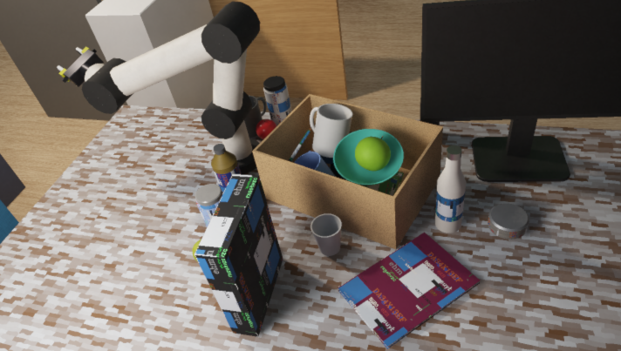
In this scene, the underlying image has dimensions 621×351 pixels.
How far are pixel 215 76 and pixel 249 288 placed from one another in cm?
54.3

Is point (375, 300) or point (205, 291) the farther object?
point (205, 291)

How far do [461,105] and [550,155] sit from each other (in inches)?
11.33

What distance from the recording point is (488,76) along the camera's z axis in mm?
1122

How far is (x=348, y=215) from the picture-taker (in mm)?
1144

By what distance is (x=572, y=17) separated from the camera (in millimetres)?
1004

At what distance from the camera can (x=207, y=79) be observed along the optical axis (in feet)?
8.740

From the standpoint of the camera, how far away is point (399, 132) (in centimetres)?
123.8

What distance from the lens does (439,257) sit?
108.4cm

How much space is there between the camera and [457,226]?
3.712 ft

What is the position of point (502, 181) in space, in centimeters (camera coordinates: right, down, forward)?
(48.2, 1.5, 123.1)

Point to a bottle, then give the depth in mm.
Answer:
(450, 192), 1051 mm

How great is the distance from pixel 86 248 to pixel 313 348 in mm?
677

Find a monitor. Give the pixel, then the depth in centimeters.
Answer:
[541, 68], 109.1 centimeters

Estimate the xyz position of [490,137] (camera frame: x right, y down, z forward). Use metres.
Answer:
(0.494, -0.105, 1.346)

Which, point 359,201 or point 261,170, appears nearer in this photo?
point 359,201

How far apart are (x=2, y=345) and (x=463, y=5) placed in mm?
1254

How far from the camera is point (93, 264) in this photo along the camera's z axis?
4.008ft

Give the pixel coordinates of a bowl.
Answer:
[358,172]

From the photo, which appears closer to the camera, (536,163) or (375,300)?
(375,300)
